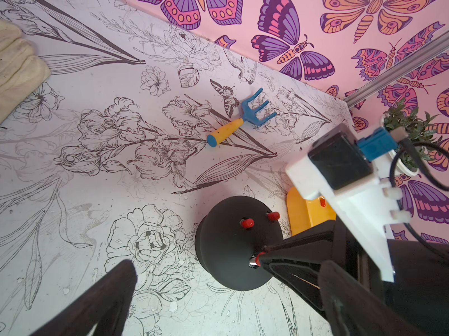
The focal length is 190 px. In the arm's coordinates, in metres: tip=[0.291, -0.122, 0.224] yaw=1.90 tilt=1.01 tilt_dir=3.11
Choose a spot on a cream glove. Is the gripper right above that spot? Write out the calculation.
Cream glove: at (8, 72)
Spot straight below the gripper: (152, 265)
Gap right in the image ≈ -0.219 m
Gap up in the image ≈ 0.214 m
Image right, in the arm's axes = (cos(yaw), sin(yaw)) = (cos(1.90), sin(1.90)) = (-0.323, 0.946)
Image up, in the arm's axes = (-sin(yaw), cos(yaw)) = (-0.946, -0.323)
Move = gap right × image right + gap up × image up = -0.219 × (-0.323, 0.946) + 0.214 × (-0.946, -0.323) = (-0.132, -0.276) m
New position = tip + move = (0.291, -0.122) + (-0.132, -0.276) = (0.159, -0.398) m
Distance to move = √((-0.132)² + (-0.276)²) = 0.306 m
Lined up (within 0.02 m)? 0.306 ≥ 0.02, so no
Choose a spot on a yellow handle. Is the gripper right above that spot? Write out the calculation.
Yellow handle: at (217, 137)
Spot straight below the gripper: (152, 265)
Gap right in the image ≈ 0.080 m
Gap up in the image ≈ 0.207 m
Image right, in the arm's axes = (cos(yaw), sin(yaw)) = (cos(1.90), sin(1.90)) = (-0.323, 0.946)
Image up, in the arm's axes = (-sin(yaw), cos(yaw)) = (-0.946, -0.323)
Move = gap right × image right + gap up × image up = 0.080 × (-0.323, 0.946) + 0.207 × (-0.946, -0.323) = (-0.222, 0.009) m
New position = tip + move = (0.291, -0.122) + (-0.222, 0.009) = (0.069, -0.113) m
Distance to move = √((-0.222)² + 0.009²) = 0.222 m
Lined up (within 0.02 m)? 0.222 ≥ 0.02, so no
